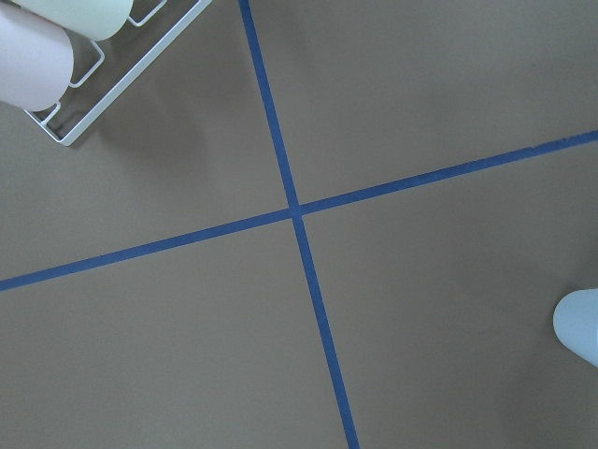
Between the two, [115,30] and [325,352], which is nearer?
[115,30]

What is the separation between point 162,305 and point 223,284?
6.3 centimetres

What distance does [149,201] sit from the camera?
42.7 centimetres

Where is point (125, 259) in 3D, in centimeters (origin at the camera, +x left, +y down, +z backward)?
(17.0, 3.2, -42.4)

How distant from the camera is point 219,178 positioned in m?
0.426

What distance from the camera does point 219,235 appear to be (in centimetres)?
42.2

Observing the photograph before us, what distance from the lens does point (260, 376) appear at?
1.351 feet

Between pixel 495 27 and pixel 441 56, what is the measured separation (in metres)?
0.061

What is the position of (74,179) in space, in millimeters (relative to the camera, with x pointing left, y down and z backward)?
(224, -48, -432)

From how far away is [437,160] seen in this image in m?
0.419

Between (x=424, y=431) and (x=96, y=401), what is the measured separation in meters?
0.312

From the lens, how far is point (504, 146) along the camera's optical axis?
1.368 ft

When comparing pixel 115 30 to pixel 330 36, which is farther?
pixel 330 36

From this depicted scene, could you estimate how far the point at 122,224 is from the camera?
427 millimetres

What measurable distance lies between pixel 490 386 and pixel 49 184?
468 millimetres

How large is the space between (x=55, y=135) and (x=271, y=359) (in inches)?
12.12

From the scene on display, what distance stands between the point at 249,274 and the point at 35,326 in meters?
0.215

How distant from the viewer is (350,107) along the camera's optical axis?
426mm

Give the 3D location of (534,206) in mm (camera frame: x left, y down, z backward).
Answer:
(-223, -20, -412)

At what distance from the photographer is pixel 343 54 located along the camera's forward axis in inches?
16.92

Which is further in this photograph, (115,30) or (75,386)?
(75,386)
